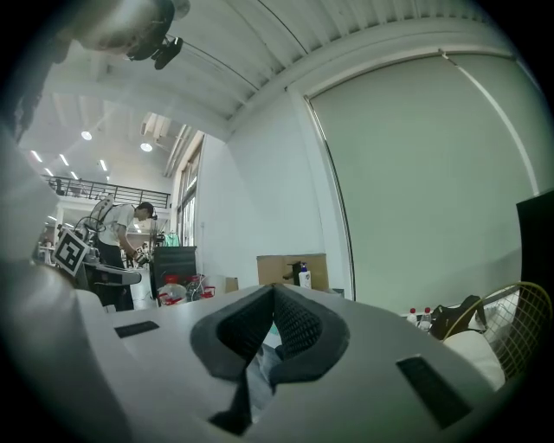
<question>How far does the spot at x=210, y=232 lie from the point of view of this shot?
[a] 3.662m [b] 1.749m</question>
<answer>b</answer>
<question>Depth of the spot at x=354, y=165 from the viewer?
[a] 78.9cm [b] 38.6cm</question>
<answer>a</answer>
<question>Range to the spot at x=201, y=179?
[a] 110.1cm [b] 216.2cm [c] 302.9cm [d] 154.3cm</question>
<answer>b</answer>
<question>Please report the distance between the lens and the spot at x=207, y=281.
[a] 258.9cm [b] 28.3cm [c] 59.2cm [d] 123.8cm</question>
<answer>d</answer>
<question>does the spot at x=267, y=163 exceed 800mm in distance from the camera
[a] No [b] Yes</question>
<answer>b</answer>
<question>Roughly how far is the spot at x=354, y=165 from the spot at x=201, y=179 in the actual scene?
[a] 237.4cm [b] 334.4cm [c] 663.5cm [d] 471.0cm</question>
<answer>a</answer>
